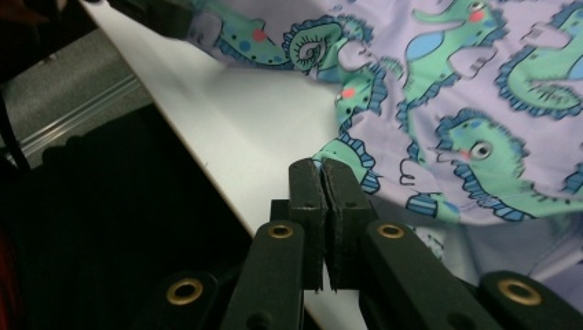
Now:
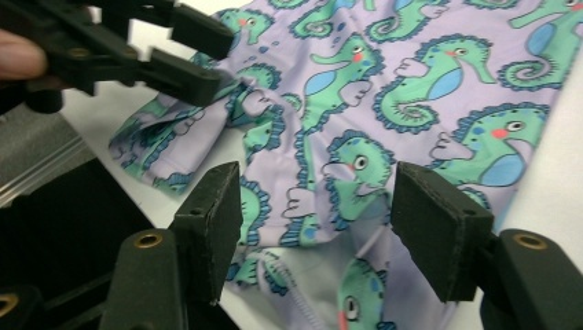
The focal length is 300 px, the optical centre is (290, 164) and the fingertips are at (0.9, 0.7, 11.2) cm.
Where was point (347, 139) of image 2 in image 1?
[463, 120]
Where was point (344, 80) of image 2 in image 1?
[455, 44]
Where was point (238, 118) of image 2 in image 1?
[328, 70]
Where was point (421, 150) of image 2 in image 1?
[565, 141]
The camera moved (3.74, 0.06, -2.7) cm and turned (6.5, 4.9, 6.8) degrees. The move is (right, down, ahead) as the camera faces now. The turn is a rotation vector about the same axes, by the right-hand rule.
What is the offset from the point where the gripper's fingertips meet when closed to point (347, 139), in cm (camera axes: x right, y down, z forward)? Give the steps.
In image 1: (463, 120)
Lens distortion: small
With the camera's turn undone = (463, 120) rotated by (-6.5, -4.9, -6.8) degrees = (424, 138)
Shift in x = 424 − 347 = 77 px
Pixels from centre = 424 − 290 = 134 px
Depth = (focal length × move right − pixels from centre × move ahead) / shift = (300 × 3.74 − 134 × (-2.7)) / 77 = (1122 − (-361.8)) / 77 = 1483.8 / 77 = 19.3 cm
Right of the camera = (x − centre x) × depth / focal length = (347 − 290) × 19.3 / 300 = 3.7 cm
Down from the camera = (y − centre y) × depth / focal length = (139 − 164) × 19.3 / 300 = -1.6 cm
Offset = (right, down, depth) − fingertips = (3.7, -1.6, 19.3) − (0.9, 0.7, 11.2) = (2.8, -2.3, 8.1) cm
Between the fingers? no
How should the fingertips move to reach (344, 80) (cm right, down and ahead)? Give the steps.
In image 1: (455, 44)
Lens distortion: small
With the camera's turn undone = (455, 44) rotated by (-6.5, -4.9, -6.8) degrees = (405, 70)
Shift in x = 405 − 344 = 61 px
Pixels from centre = 405 − 290 = 115 px
Depth = (focal length × move right − pixels from centre × move ahead) / shift = (300 × 3.74 − 115 × (-2.7)) / 61 = (1122 − (-310.5)) / 61 = 1432.5 / 61 = 23.5 cm
Right of the camera = (x − centre x) × depth / focal length = (344 − 290) × 23.5 / 300 = 4.2 cm
Down from the camera = (y − centre y) × depth / focal length = (80 − 164) × 23.5 / 300 = -6.6 cm
Offset = (right, down, depth) − fingertips = (4.2, -6.6, 23.5) − (0.9, 0.7, 11.2) = (3.3, -7.3, 12.3) cm
Between the fingers? no
